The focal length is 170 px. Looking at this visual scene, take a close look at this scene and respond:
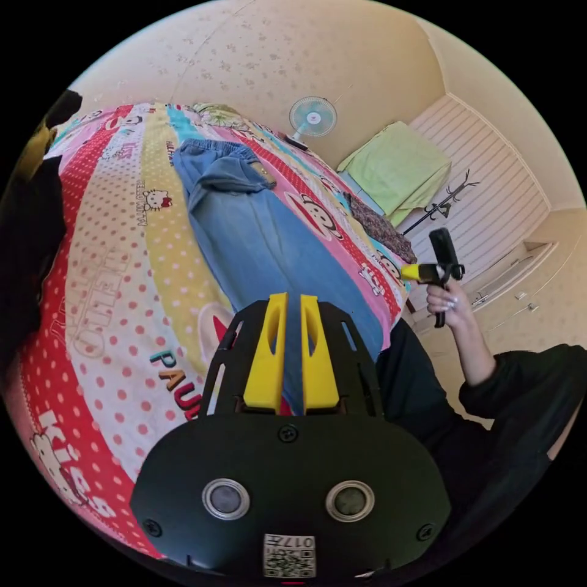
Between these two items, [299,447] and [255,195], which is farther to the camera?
[255,195]

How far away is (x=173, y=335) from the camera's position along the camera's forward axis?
0.467 ft

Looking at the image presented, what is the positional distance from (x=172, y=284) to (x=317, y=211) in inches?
19.31

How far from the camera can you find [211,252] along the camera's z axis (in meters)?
0.213

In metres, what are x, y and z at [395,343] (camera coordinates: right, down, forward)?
(0.312, 0.138, 0.485)

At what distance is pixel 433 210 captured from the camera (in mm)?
1520

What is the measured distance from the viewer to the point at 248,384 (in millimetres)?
67

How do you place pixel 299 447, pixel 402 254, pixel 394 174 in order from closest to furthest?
pixel 299 447
pixel 402 254
pixel 394 174

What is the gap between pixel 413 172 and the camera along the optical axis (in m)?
1.376

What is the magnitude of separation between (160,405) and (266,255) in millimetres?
232

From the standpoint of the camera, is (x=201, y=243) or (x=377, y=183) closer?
(x=201, y=243)

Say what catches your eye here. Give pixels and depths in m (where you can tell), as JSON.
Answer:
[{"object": "patterned bed cover", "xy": [116, 293]}, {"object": "blue jeans", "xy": [257, 238], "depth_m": 0.266}, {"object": "bed sheet", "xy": [116, 257]}]

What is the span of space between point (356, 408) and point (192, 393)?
0.144 metres

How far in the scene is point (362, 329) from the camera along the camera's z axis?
293 millimetres

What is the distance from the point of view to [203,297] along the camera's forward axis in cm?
18.1

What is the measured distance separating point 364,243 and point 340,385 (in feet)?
2.224

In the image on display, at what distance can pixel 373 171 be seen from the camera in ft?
5.265

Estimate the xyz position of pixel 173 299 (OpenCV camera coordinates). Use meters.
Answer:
(-0.133, 0.000, 0.158)
